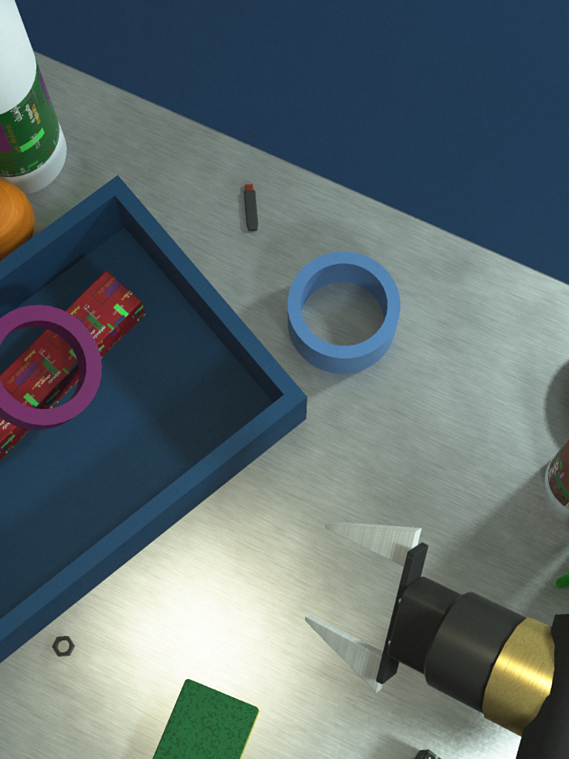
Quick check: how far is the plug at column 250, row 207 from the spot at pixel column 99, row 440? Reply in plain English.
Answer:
As the crow flies, the plug at column 250, row 207 to the spot at pixel column 99, row 440 is 25.6 cm.
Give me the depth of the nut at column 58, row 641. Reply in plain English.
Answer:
Along the camera's viewing axis, the nut at column 58, row 641 is 111.8 cm out.
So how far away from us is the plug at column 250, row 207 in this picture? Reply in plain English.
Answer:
From where the picture was taken, the plug at column 250, row 207 is about 122.5 cm away.
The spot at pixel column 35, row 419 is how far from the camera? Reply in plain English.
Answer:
In camera coordinates, the spot at pixel column 35, row 419 has a depth of 109.6 cm.
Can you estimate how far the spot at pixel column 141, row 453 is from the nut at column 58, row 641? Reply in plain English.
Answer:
The 3D distance between the nut at column 58, row 641 and the spot at pixel column 141, row 453 comes to 17.5 cm.
